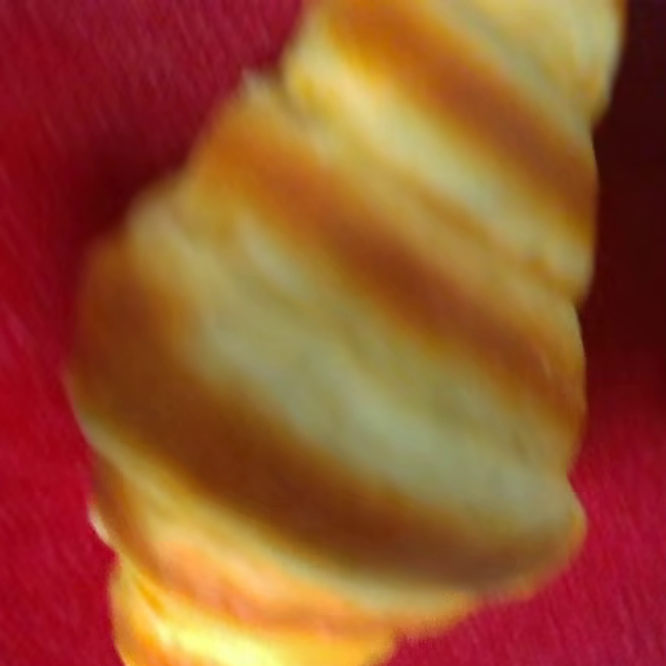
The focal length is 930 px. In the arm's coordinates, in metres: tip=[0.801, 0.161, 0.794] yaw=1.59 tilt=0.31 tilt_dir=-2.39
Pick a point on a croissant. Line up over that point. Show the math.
Croissant: at (348, 386)
Going straight down, the gripper lands at: (352, 490)
Offset right in the image ~ 0.005 m
Offset up in the image ~ 0.028 m
Image right, in the arm's axes = (cos(yaw), sin(yaw)) = (cos(1.59), sin(1.59)) = (-0.019, 1.000)
Image up, in the arm's axes = (-sin(yaw), cos(yaw)) = (-1.000, -0.019)
Move = offset right * image right + offset up * image up = 0.005 * (-0.019, 1.000) + 0.028 * (-1.000, -0.019) = (-0.028, 0.004) m
Goal = tip + move = (0.801, 0.161) + (-0.028, 0.004) = (0.773, 0.165) m
Distance to move = sqrt((-0.028)**2 + 0.004**2) = 0.028 m
Lined up before the move (within 0.02 m)? 0.028 >= 0.02, so no
